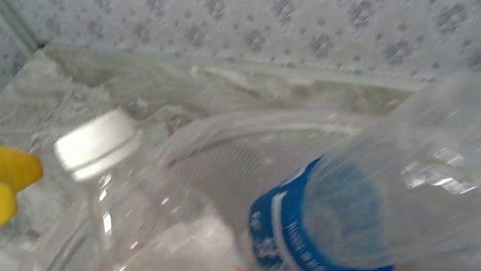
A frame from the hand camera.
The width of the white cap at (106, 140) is 20 mm.
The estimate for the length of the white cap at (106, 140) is 34 mm.
